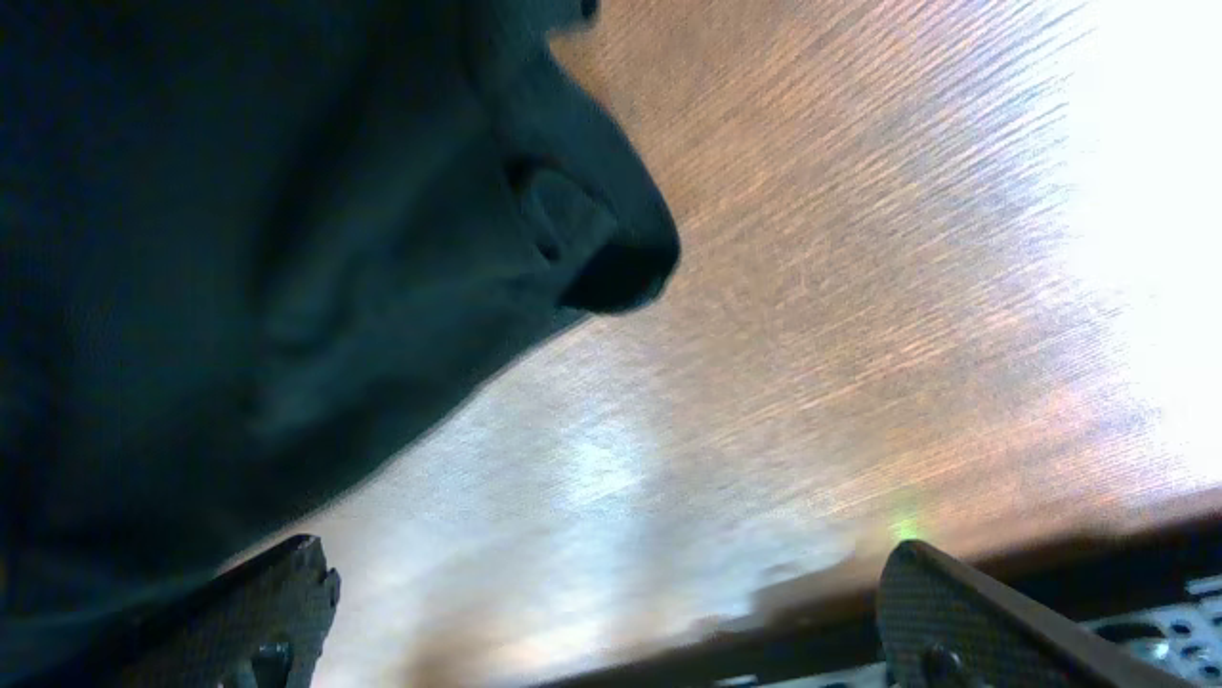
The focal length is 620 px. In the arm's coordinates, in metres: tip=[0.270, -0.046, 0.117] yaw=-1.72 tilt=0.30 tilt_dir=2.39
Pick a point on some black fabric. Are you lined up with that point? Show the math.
Black fabric: at (329, 199)
Where the gripper would land: (678, 202)
Gap right in the image ≈ -0.117 m
Gap up in the image ≈ -0.007 m
Image right, in the arm's axes = (cos(yaw), sin(yaw)) = (cos(-1.72), sin(-1.72)) = (-0.149, -0.989)
Image up, in the arm's axes = (-sin(yaw), cos(yaw)) = (0.989, -0.149)
Move = gap right × image right + gap up × image up = -0.117 × (-0.149, -0.989) + (-0.007) × (0.989, -0.149) = (0.011, 0.117) m
New position = tip + move = (0.270, -0.046) + (0.011, 0.117) = (0.281, 0.071) m
Length of the move = √(0.011² + 0.117²) = 0.118 m
Lined up (within 0.02 m)? 0.118 ≥ 0.02, so no
